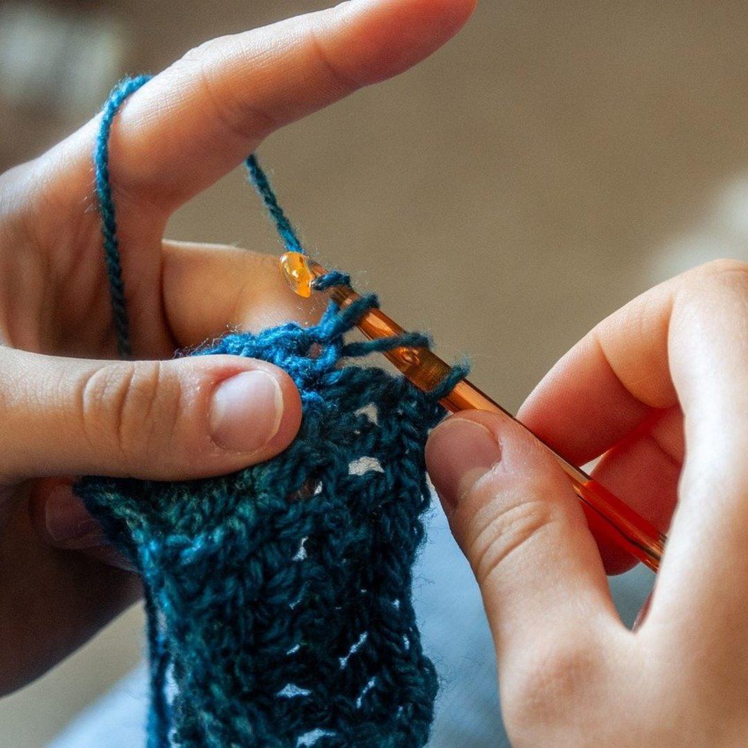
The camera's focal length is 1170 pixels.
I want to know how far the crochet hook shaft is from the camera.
around 211 mm

